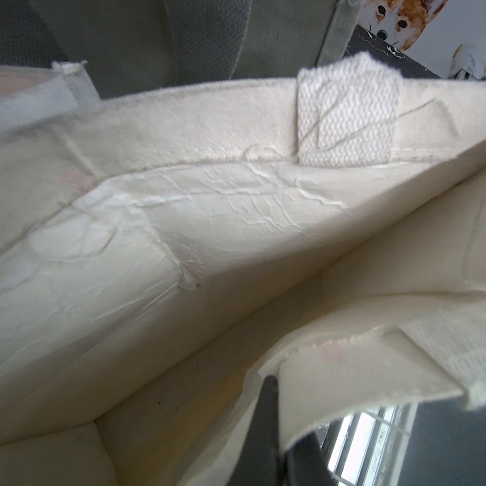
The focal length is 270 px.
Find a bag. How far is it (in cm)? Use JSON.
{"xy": [176, 244], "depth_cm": 13.5}
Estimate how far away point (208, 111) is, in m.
0.078
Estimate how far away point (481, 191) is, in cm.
8.9
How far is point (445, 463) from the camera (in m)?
0.346
